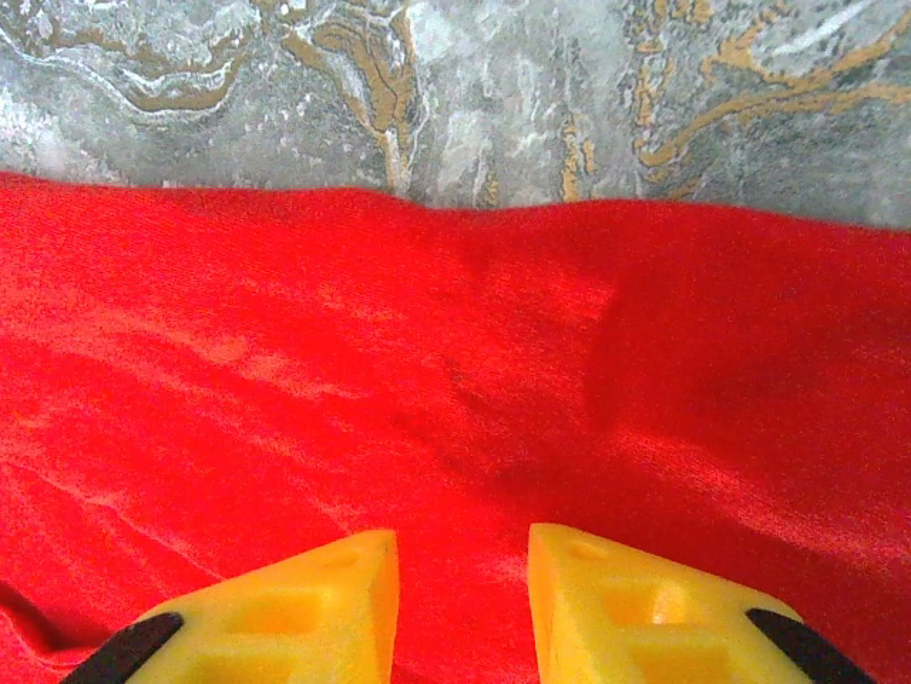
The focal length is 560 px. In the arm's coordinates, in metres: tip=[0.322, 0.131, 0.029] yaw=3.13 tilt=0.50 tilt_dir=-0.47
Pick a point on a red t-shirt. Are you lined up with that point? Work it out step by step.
Red t-shirt: pixel (426, 399)
Where the gripper would land: (482, 529)
Error right in the picture ~ -0.010 m
Error up in the picture ~ 0.024 m
Picture right, in the arm's axes = (cos(yaw), sin(yaw)) = (cos(3.13), sin(3.13)) = (-1.000, 0.012)
Picture up, in the arm's axes = (-sin(yaw), cos(yaw)) = (-0.012, -1.000)
Move = error right * picture right + error up * picture up = -0.010 * (-1.000, 0.012) + 0.024 * (-0.012, -1.000) = (0.010, -0.024) m
Target = tip + move = (0.322, 0.131) + (0.010, -0.024) = (0.332, 0.107) m
Length of the move = sqrt(0.010**2 + (-0.024)**2) = 0.026 m
Lined up (within 0.02 m)? 0.026 >= 0.02, so no
